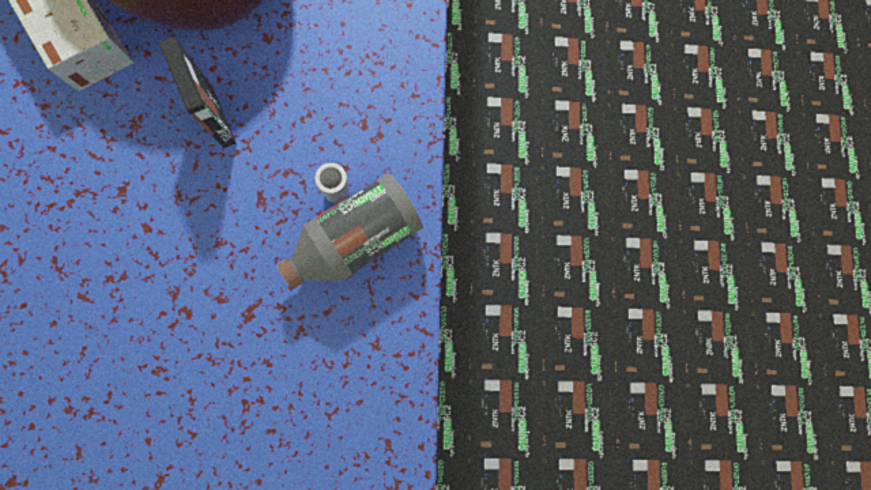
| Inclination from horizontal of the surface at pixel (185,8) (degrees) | 84 |
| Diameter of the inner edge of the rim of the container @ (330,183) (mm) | 23 |
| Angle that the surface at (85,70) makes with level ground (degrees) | 90 |
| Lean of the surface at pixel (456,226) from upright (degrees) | 90 |
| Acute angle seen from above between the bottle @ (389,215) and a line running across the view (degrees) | 34 |
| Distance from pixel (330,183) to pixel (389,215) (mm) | 104 |
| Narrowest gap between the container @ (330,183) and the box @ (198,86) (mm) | 109 |
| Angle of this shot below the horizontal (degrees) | 81 |
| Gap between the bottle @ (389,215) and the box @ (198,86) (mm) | 130 |
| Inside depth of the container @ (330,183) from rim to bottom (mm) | 51 |
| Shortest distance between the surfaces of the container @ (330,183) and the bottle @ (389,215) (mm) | 7 |
